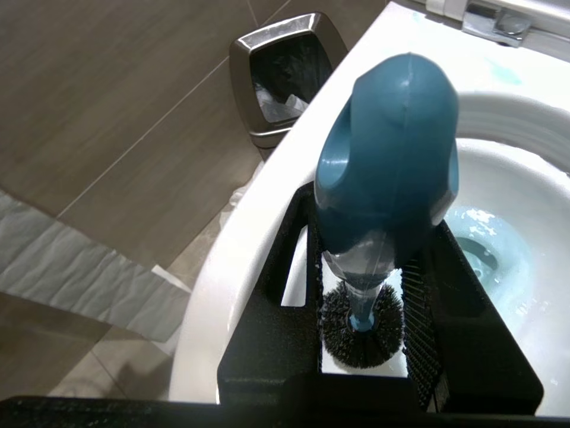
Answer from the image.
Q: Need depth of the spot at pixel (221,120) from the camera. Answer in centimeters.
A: 72.5 cm
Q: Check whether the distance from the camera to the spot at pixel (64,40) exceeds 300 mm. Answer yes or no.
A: Yes
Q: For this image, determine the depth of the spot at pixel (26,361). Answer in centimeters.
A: 75.3 cm
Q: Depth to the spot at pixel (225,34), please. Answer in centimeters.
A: 63.2 cm
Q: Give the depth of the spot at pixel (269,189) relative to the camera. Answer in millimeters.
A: 340 mm
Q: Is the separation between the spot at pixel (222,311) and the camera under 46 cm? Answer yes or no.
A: Yes
